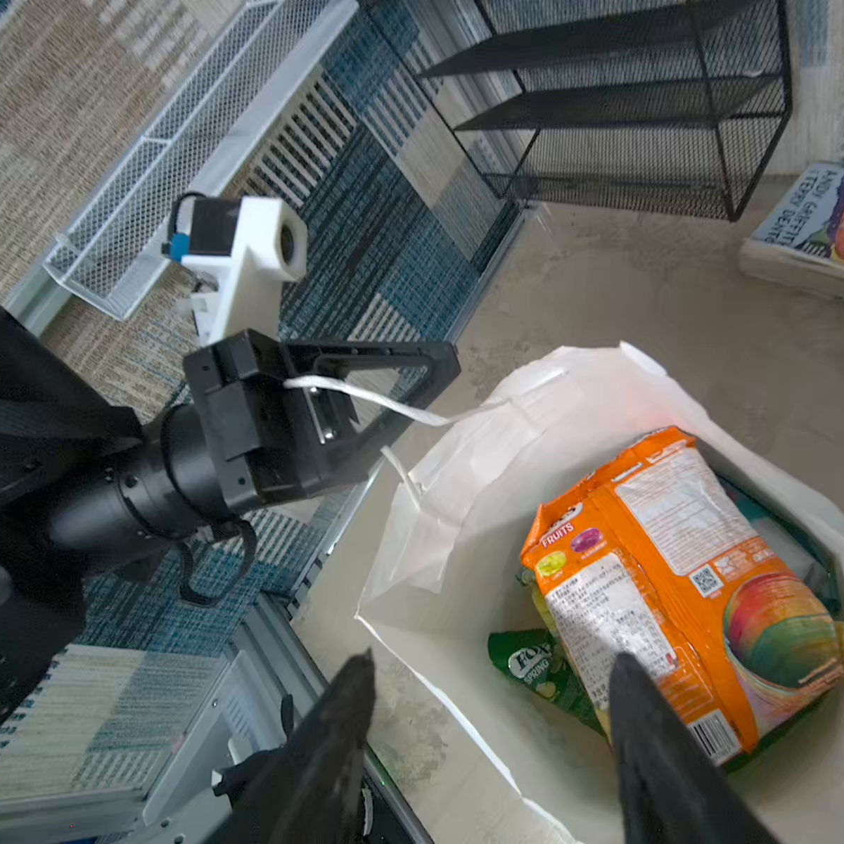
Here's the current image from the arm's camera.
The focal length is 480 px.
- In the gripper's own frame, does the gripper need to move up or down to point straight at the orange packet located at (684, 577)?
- down
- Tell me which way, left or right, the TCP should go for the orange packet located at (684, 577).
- right
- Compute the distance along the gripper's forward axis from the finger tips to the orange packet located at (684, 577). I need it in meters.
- 0.117 meters
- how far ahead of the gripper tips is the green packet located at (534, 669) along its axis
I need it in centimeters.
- 15.7 centimeters
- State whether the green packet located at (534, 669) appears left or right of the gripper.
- right
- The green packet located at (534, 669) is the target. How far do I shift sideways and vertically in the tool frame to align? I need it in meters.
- 0.034 meters to the right, 0.205 meters down
